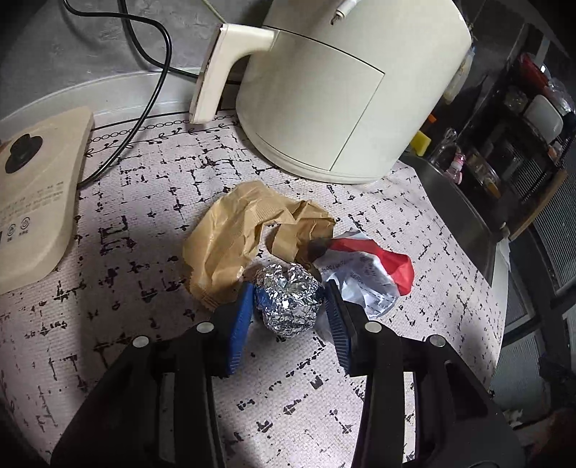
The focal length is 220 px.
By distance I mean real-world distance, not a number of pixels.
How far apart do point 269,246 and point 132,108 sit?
27.4cm

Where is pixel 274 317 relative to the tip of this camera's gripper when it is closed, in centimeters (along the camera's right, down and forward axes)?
(-0.7, 1.0, -2.1)

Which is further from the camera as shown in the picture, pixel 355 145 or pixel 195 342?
pixel 355 145

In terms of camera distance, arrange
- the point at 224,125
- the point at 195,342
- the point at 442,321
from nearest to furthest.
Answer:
the point at 195,342 < the point at 442,321 < the point at 224,125

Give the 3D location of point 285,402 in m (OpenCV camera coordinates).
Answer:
(-0.001, 0.100, 0.101)

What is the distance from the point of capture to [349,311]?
0.087 meters

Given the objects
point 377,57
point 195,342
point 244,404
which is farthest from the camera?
point 377,57

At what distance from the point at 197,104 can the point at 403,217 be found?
0.271 m

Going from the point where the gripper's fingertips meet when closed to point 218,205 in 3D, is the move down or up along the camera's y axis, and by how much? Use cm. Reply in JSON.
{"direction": "up", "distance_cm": 5.0}

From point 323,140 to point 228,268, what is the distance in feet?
0.447

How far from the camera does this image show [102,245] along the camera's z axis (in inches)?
4.50

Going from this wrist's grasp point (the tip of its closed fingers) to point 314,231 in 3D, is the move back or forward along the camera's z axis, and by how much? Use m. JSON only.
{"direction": "forward", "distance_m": 0.027}

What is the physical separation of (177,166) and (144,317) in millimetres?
137

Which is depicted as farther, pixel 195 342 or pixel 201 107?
pixel 201 107

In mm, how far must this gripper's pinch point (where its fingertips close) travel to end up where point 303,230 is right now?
47

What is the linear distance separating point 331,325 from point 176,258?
10.4cm

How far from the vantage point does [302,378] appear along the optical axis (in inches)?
4.48

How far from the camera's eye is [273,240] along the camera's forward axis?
16.5cm

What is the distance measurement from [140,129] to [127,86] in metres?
0.086

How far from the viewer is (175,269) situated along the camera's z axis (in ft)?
0.422

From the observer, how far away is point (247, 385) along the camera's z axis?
4.00 inches

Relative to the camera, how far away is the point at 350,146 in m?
0.190

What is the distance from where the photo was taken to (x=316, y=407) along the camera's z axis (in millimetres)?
103

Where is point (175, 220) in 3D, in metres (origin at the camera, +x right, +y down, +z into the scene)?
(-0.083, -0.007, 0.149)

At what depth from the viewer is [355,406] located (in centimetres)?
10.9

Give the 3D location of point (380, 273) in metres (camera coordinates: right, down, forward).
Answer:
(0.046, 0.021, 0.101)

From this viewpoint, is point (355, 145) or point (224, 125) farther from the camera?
point (224, 125)
